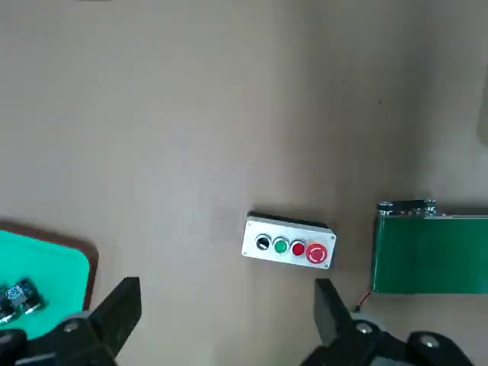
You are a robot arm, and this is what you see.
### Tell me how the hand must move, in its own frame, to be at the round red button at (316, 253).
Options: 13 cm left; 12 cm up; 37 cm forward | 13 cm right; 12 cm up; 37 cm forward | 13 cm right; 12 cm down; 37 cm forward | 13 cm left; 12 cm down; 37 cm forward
13 cm right; 12 cm down; 37 cm forward

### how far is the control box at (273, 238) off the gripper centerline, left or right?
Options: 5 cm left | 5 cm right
5 cm right

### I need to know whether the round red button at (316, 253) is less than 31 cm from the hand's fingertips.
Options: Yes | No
No

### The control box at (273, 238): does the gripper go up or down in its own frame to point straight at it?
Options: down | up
down

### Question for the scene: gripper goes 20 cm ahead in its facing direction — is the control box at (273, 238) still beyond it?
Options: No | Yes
Yes

